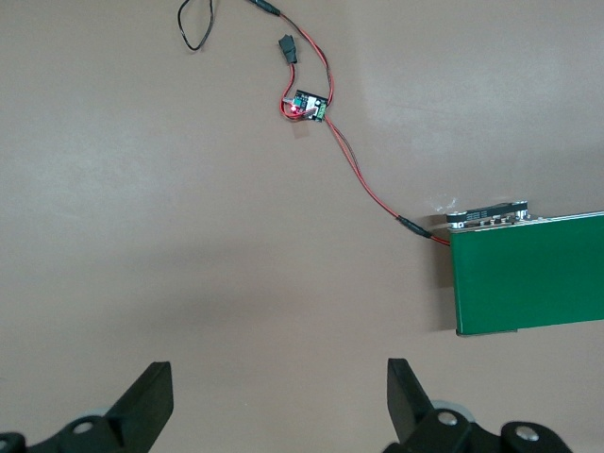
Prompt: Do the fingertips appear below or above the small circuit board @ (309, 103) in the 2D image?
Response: below

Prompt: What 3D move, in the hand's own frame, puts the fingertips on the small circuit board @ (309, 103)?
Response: 1.6 centimeters to the right, 21.6 centimeters up, 39.2 centimeters forward

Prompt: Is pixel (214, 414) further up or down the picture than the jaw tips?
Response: down

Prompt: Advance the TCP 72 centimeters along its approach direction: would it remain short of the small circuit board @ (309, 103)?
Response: no

